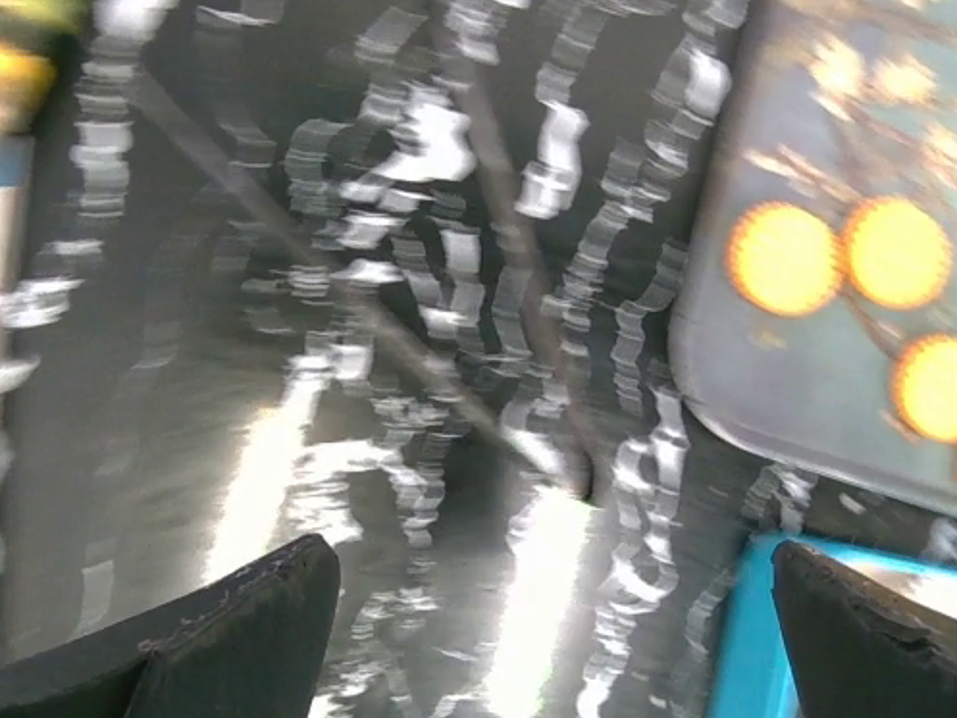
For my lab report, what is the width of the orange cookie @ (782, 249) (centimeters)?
around 5.1 cm

